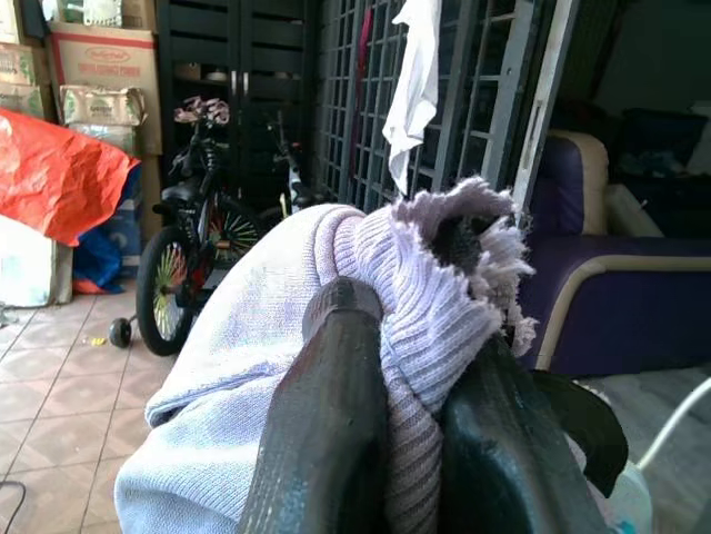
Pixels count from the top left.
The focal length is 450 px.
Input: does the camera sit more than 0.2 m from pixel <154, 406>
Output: Nope
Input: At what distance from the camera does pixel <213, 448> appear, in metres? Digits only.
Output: 0.102
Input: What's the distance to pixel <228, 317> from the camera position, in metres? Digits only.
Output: 0.119
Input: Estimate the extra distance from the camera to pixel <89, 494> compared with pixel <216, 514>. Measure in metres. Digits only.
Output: 0.922
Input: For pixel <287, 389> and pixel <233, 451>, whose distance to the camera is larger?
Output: pixel <233, 451>
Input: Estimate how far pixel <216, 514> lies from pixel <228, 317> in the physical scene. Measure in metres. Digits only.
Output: 0.046
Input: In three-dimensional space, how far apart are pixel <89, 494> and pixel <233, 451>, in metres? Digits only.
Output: 1.187
